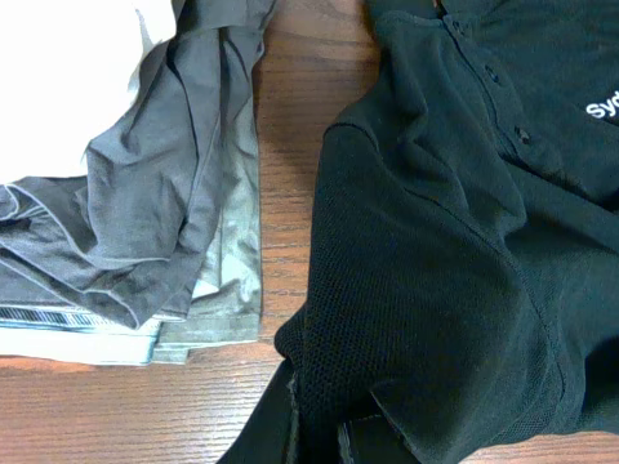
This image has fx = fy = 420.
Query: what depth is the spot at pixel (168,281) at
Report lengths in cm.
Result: around 19.8 cm
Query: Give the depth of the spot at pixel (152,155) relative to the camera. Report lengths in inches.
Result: around 8.0 in
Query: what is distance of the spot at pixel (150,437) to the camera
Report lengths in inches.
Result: around 10.4 in
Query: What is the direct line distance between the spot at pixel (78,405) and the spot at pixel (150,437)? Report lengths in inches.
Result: around 2.0 in
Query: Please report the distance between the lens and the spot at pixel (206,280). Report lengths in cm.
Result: around 25.3 cm
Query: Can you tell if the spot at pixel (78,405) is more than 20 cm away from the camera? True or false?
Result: true
